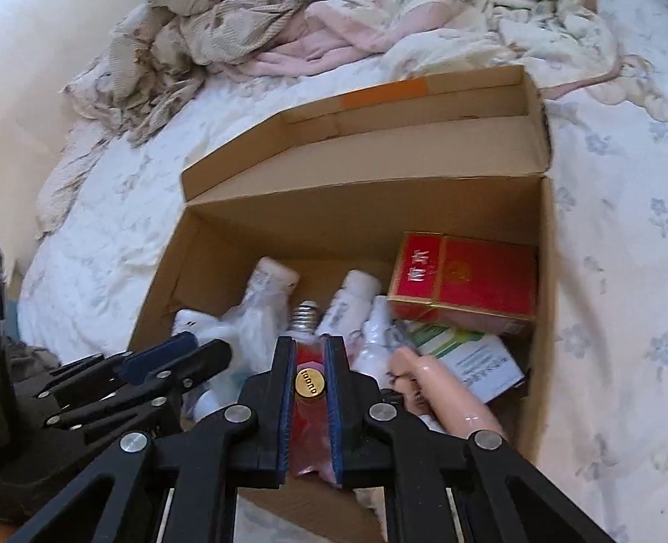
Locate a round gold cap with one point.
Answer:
(309,381)

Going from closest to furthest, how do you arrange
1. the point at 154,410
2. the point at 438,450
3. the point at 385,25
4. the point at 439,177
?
1. the point at 438,450
2. the point at 154,410
3. the point at 439,177
4. the point at 385,25

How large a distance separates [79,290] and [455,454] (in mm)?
770

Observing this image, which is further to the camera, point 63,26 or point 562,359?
point 63,26

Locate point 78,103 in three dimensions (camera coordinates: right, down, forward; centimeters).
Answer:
(-110.5, -72.9, 104.2)

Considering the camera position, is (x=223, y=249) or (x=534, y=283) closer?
(x=534, y=283)

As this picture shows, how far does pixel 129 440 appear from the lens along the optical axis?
60 mm

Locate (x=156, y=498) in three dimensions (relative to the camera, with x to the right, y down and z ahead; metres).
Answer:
(-0.038, 0.052, 0.056)

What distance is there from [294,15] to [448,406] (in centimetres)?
64.8

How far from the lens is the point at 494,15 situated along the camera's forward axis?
1.028 ft

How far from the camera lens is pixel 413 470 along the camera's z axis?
60 mm

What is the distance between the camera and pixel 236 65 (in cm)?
63.9

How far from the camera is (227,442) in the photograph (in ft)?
0.22

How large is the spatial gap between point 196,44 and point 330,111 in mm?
573

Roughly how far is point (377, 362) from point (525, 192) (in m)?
0.13

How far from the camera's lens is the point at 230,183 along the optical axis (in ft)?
0.97

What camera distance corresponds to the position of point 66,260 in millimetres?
750

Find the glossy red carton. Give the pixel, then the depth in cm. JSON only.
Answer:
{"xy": [467, 275], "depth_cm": 19.2}

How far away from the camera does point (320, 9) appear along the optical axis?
1.407 feet
